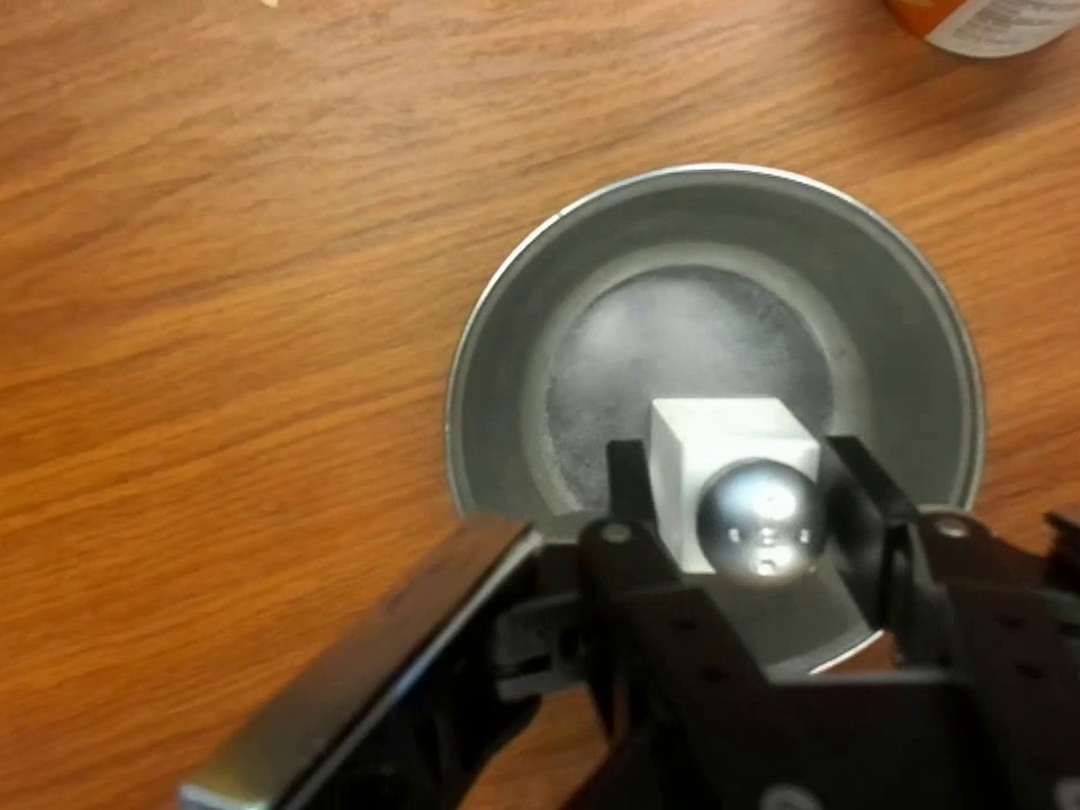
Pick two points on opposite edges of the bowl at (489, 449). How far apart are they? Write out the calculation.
Real span: about 11.0 cm
Opposite edges: (456, 352), (965, 331)
Apparent span = sqrt((965 - 456)^2 + (352 - 331)^2) = 509 px
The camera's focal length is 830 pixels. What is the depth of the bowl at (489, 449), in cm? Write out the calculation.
Depth = focal length * real span / apparent span = 830 * 11.0 / 509 = 17.9 cm
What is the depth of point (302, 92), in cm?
22.2
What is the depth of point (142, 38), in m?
0.222
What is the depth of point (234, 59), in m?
0.222
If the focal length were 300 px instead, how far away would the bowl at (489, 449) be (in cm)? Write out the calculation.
Depth = focal length * real span / apparent span = 300 * 11.0 / 509 = 6.5 cm
